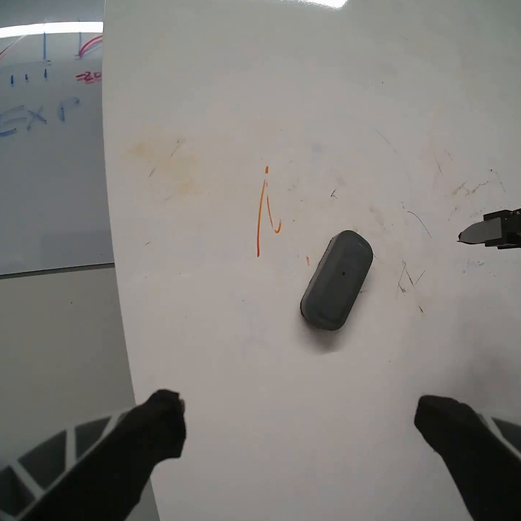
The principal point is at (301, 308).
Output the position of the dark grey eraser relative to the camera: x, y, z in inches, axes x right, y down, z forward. (1.4, -0.8, 16.3)
